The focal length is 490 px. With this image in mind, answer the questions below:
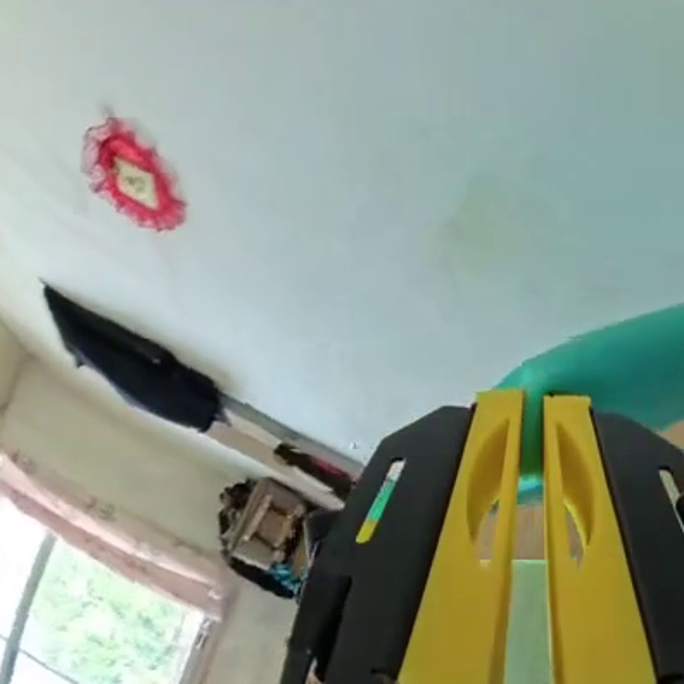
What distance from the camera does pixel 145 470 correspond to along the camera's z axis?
12.396ft

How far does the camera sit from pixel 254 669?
328.3 centimetres

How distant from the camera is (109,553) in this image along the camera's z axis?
11.389 ft

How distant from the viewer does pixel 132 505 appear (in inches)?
144.16

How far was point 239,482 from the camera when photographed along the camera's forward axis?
353.2cm

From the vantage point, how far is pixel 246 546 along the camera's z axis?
9.835 feet

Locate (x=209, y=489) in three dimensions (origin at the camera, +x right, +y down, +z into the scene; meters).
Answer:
(-1.086, 1.101, 3.798)

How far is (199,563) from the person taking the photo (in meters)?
3.544

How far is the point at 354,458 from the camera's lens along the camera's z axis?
1.967 meters

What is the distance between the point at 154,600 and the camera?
3521mm
